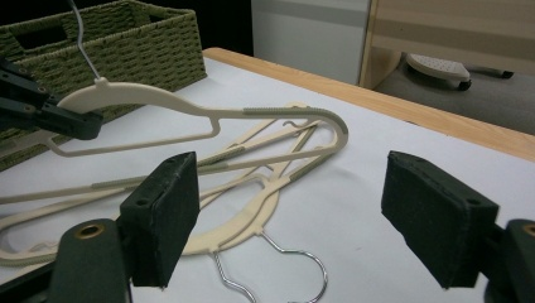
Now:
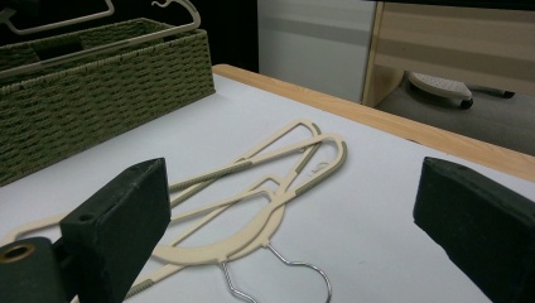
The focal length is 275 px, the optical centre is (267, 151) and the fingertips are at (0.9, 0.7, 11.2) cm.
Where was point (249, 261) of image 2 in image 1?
[241, 250]
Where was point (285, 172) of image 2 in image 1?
[280, 157]
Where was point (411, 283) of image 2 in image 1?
[410, 268]
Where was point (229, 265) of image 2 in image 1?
[221, 255]
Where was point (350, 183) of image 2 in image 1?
[346, 167]
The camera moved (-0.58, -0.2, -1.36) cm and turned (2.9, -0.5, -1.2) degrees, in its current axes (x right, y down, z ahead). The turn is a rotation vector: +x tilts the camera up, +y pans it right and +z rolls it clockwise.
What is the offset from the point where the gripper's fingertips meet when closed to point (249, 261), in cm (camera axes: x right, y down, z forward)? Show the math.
Match in image 1: (241, 250)
Lens distortion: small
Corrected for the turn = (241, 250) rotated by (-2.9, 0.5, 1.2) degrees = (241, 265)
Shift in x = 241 − 249 = -8 px, too small to triangulate
Depth by eye ≈ 25.9 cm
Right of the camera = (x − centre x) × depth ÷ focal length = (249 − 267) × 25.9 ÷ 275 = -1.7 cm
Down from the camera = (y − centre y) × depth ÷ focal length = (261 − 151) × 25.9 ÷ 275 = 10.4 cm
Offset = (right, down, depth) − fingertips = (-1.7, 10.4, 25.9) − (0.9, 0.7, 11.2) = (-2.6, 9.7, 14.7) cm
Would closing now pinch that exact spot? no
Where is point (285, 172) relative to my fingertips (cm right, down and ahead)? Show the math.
Match in image 1: (280, 157)
Lens distortion: small
Corrected for the turn = (280, 157) rotated by (-2.9, 0.5, 1.2) degrees = (282, 171)
Shift in x = 282 − 285 = -3 px, too small to triangulate
Depth by eye ≈ 35.9 cm
Right of the camera = (x − centre x) × depth ÷ focal length = (285 − 267) × 35.9 ÷ 275 = 2.3 cm
Down from the camera = (y − centre y) × depth ÷ focal length = (172 − 151) × 35.9 ÷ 275 = 2.7 cm
Offset = (right, down, depth) − fingertips = (2.3, 2.7, 35.9) − (0.9, 0.7, 11.2) = (1.4, 2.0, 24.7) cm
Would closing now pinch that exact spot? no
